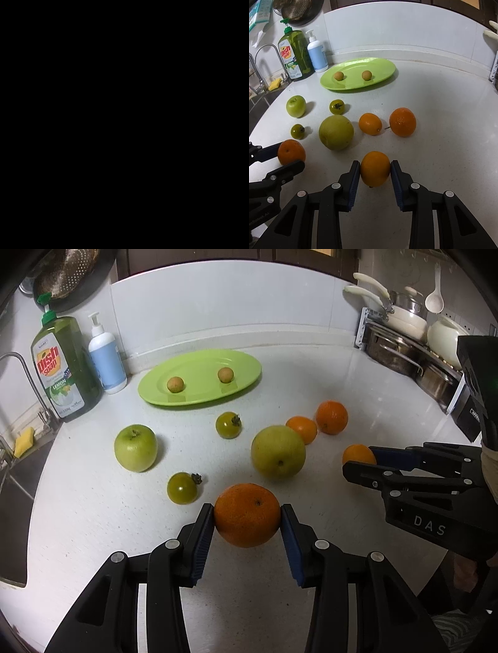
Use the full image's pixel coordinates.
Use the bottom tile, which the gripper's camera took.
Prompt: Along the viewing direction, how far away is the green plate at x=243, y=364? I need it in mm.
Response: ~325 mm

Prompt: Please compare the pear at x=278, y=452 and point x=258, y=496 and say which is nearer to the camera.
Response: point x=258, y=496

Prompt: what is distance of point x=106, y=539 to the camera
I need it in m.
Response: ~0.14 m

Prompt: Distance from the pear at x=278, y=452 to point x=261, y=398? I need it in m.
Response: ~0.15 m

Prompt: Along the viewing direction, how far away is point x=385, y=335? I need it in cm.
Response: ~36 cm

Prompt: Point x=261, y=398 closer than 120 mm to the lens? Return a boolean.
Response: false

